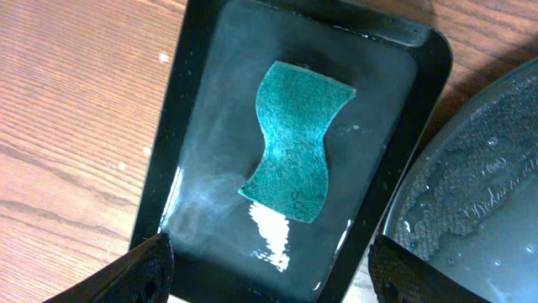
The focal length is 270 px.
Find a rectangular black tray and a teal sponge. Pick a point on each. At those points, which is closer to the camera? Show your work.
Rectangular black tray: at (258, 257), depth ≈ 26.9 cm
Teal sponge: at (301, 99), depth ≈ 20.4 cm
Depths: 20.4 < 26.9
Answer: teal sponge
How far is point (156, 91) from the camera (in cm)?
25.5
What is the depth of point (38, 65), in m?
0.270
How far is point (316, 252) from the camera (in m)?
0.258
